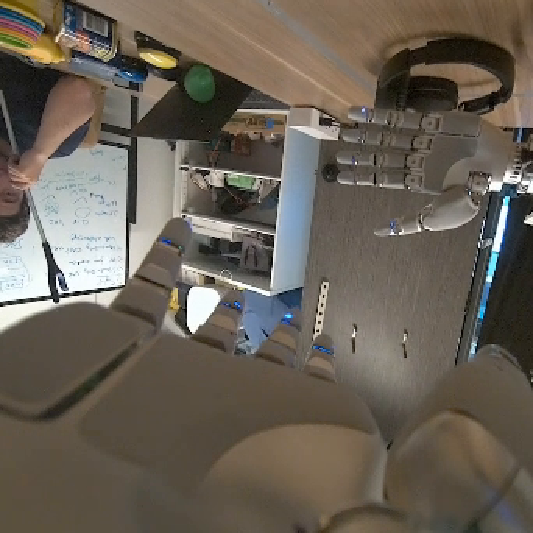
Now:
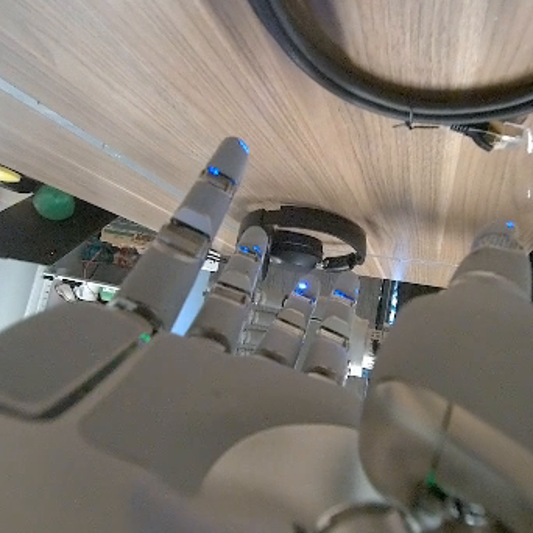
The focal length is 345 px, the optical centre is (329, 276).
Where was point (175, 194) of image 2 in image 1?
[316, 49]
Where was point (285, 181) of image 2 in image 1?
[442, 7]
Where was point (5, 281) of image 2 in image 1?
[155, 173]
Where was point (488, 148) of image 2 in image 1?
out of view
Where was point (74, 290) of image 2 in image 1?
[205, 178]
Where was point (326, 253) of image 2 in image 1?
[461, 97]
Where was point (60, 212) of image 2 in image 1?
[205, 94]
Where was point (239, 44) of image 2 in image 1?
out of view
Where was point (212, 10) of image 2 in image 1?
out of view
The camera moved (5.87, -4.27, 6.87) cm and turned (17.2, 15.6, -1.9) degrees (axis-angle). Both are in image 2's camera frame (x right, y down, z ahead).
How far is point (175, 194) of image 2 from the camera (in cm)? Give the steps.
In image 1: (316, 49)
Lens distortion: small, but non-square pixels can throw off triangulation
Depth ~ 48.0 cm
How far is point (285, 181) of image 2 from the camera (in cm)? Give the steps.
In image 1: (442, 7)
Lens distortion: small, but non-square pixels can throw off triangulation
Depth ~ 36.5 cm
